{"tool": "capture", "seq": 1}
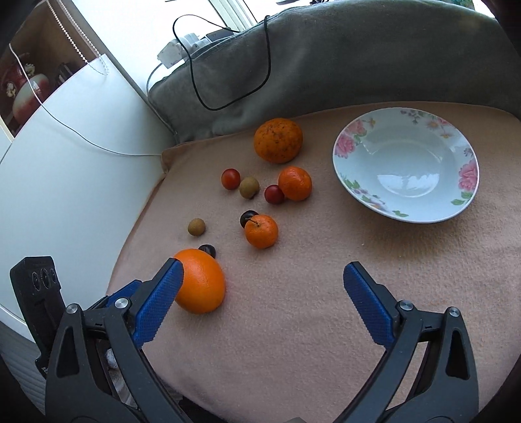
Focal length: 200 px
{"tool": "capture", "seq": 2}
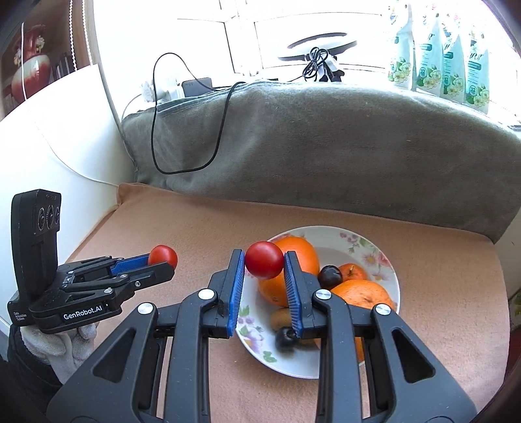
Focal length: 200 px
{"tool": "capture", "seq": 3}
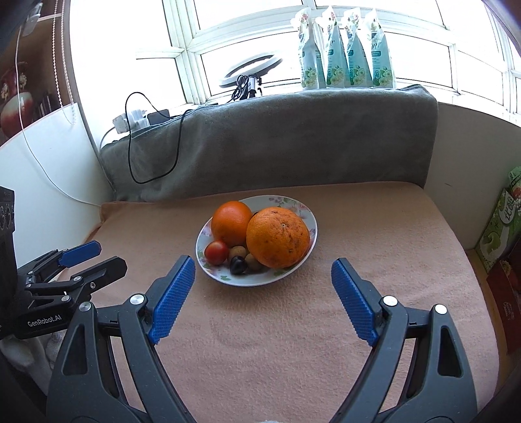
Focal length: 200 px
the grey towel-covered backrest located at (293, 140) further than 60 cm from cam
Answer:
No.
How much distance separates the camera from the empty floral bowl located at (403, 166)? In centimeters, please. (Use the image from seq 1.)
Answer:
18.8
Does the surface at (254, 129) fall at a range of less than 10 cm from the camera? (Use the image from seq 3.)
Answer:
No.
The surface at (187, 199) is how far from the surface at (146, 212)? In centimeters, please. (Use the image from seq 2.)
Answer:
10.7
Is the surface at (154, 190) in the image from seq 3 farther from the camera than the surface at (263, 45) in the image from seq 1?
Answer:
Yes.
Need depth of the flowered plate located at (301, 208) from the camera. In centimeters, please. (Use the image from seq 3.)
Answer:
30.6
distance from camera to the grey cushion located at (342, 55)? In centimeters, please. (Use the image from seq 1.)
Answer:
20.2
